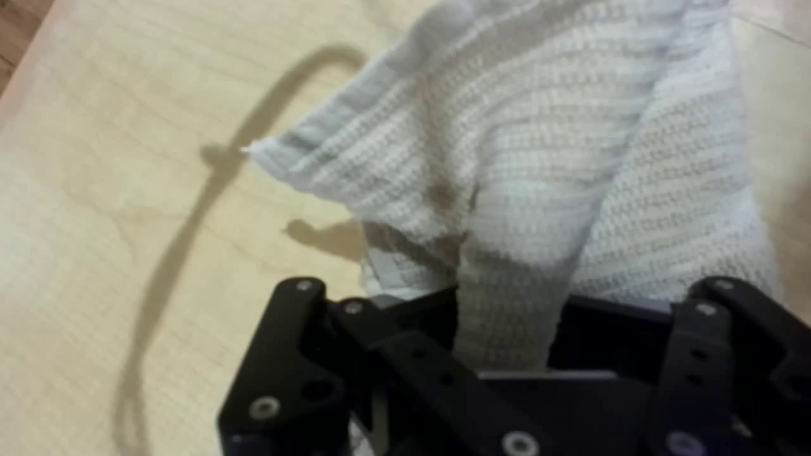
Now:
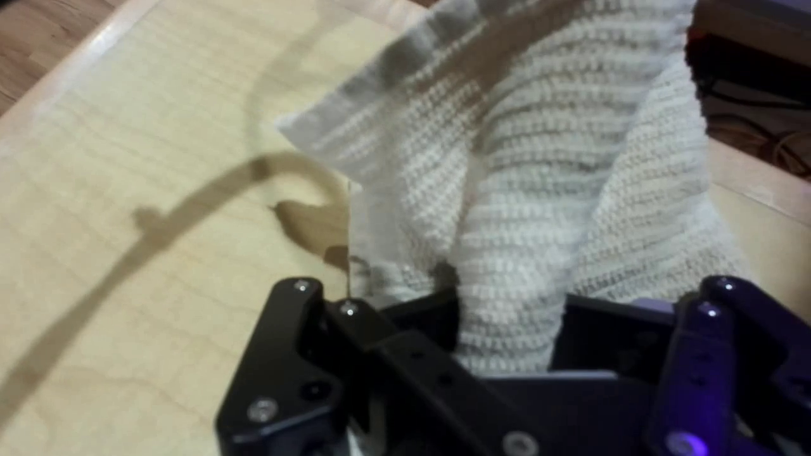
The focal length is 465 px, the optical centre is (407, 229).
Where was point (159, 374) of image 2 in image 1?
[199, 212]
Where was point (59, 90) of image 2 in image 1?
out of view
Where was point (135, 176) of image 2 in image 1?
[160, 48]
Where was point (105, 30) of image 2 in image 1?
out of view
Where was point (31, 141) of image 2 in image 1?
[76, 23]
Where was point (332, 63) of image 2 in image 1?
out of view
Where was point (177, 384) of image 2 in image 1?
[212, 219]
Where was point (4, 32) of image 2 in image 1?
out of view
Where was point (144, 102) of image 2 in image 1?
out of view
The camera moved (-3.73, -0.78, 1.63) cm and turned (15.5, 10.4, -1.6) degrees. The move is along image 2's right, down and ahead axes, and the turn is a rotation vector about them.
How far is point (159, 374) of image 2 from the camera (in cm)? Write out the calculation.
Match in image 1: (199, 212)
Lens distortion: small
Without the rotation = (199, 212) rotated by (-15.5, -10.4, 1.6) degrees = (78, 337)
Parallax in x = 78 - 159 = -81 px
Pixels from centre = 78 - 407 = -329 px
Depth = (focal length * move right - pixels from centre * move ahead) / parallax = (465 * (-3.73) - (-329) * 1.63) / (-81) = (-1734.45 - (-536.27)) / (-81) = -1198.18 / (-81) = 14.8 cm
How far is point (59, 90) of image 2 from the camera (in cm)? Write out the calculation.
Match in image 1: out of view, so can't triangulate
Depth by eye: about 18.4 cm
